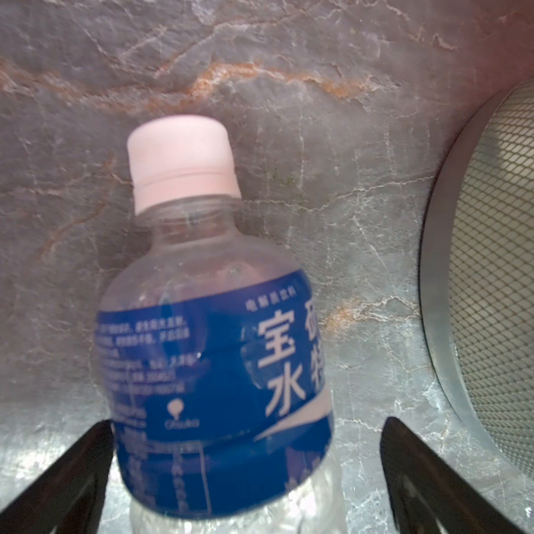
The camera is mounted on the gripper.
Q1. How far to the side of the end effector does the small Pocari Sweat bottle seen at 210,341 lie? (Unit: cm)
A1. left 0.7

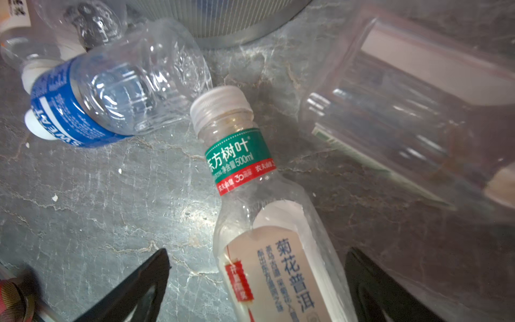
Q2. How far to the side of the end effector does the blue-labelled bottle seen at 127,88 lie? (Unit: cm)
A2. left 8.0

